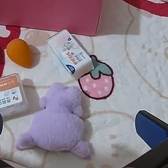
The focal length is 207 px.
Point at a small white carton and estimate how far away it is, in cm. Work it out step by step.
Pixel: (72, 53)
Edges: (57, 32), (85, 74)
Apparent size = √((85 − 57)² + (74 − 32)²) = 50 px
Physical size ≈ 8.8 cm
Depth = focal length × physical size ÷ apparent size = 207 × 8.8 ÷ 50 = 36.4 cm
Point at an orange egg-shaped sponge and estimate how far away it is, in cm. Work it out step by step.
Pixel: (20, 51)
Edges: (19, 38), (19, 65)
Apparent size = 65 − 38 = 27 px
Physical size ≈ 4.6 cm
Depth = focal length × physical size ÷ apparent size = 207 × 4.6 ÷ 27 = 35.3 cm
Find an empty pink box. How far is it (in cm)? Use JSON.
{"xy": [24, 7], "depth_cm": 33.2}
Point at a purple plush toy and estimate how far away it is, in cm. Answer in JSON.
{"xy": [59, 121], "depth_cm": 27.3}
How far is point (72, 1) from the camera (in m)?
0.301
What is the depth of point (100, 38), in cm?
37.4
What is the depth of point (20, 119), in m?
0.306
